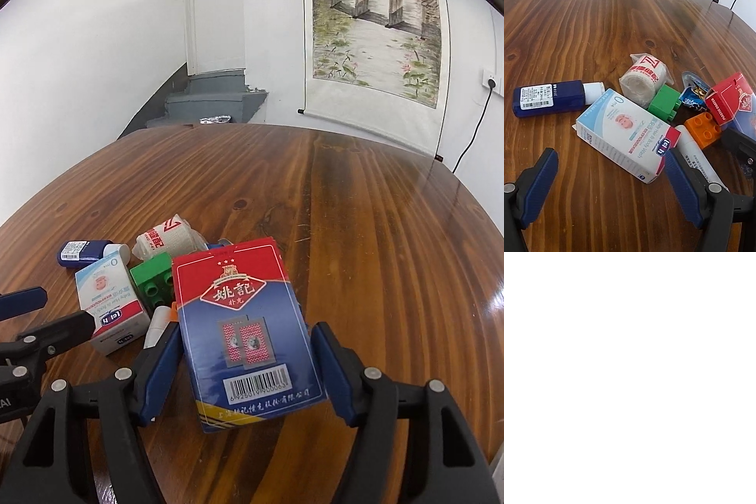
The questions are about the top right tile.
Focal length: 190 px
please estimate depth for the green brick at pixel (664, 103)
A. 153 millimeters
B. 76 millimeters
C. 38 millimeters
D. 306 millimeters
A
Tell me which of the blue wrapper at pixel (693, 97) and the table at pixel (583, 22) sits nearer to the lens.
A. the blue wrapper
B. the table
A
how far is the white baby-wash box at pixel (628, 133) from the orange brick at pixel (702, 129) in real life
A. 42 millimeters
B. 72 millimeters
B
